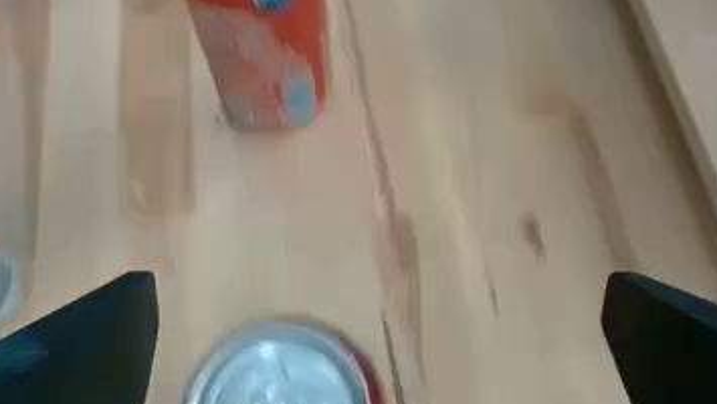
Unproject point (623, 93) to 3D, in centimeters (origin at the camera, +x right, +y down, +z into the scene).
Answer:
(14.8, -6.1, 37.3)

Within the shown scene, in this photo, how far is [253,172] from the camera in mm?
355

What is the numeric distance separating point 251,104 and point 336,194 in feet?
0.21

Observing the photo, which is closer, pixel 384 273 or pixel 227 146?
pixel 384 273

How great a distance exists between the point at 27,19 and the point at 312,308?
10.14 inches

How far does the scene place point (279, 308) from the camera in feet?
1.07

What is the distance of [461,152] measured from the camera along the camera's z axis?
0.36m

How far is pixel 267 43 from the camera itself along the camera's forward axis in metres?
0.29

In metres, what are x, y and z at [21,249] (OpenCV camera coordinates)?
(-0.177, 0.025, 0.338)

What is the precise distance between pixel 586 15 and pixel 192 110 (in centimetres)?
24.0

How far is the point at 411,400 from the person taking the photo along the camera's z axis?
0.31 meters

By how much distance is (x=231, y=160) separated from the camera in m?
0.36

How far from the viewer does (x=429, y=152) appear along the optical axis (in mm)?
360

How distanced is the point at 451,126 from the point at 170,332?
0.18 m

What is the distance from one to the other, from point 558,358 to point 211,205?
0.19 metres

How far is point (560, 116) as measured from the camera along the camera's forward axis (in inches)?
14.51

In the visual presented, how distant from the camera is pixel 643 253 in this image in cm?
33.6

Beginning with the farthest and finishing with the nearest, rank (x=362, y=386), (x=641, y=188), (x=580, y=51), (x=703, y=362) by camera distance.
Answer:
(x=580, y=51), (x=641, y=188), (x=362, y=386), (x=703, y=362)

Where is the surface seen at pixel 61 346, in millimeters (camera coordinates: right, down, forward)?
(-35, 17, 76)

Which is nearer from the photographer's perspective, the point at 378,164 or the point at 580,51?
the point at 378,164

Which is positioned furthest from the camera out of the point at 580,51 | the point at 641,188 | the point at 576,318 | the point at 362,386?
the point at 580,51

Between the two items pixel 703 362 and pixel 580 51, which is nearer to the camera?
pixel 703 362

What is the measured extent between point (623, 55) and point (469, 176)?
122 millimetres
